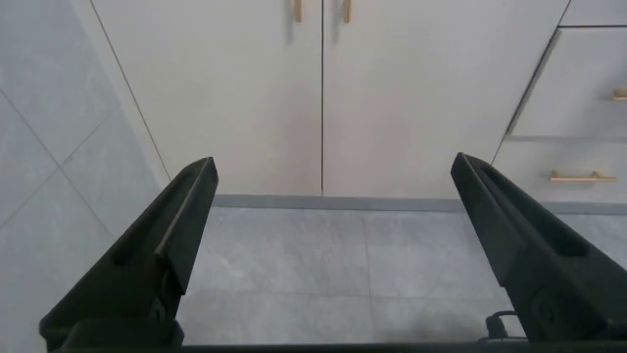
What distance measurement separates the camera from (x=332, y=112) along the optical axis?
2.337ft

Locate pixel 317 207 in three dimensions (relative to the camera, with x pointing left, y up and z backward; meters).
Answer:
(-0.021, -0.086, -1.039)

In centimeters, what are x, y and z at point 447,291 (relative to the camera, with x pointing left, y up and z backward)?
(-35.6, -29.1, -83.2)

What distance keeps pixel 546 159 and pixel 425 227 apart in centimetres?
36.4

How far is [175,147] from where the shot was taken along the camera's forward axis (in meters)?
0.81

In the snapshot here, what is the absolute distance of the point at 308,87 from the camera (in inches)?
26.48

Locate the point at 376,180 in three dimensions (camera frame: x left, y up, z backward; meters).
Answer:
(-0.175, 0.000, -0.859)

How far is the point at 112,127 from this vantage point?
699mm

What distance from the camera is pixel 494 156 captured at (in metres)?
0.78

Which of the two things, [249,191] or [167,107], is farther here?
[249,191]

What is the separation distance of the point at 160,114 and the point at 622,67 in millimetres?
965

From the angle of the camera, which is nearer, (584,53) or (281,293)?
(584,53)

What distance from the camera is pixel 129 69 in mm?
664

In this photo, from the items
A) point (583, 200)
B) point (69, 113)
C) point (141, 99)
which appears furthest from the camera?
point (583, 200)

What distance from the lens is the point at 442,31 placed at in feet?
1.90

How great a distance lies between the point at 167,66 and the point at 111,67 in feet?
0.40

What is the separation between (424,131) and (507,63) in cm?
20.8

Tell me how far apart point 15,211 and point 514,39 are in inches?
35.25

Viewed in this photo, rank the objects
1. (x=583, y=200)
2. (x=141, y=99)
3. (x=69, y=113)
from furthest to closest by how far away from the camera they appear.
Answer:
1. (x=583, y=200)
2. (x=141, y=99)
3. (x=69, y=113)

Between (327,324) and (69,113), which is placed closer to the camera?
(69,113)

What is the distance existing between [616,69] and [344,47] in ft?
1.75

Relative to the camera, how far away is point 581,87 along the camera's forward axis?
642 millimetres

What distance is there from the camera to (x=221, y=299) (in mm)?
836
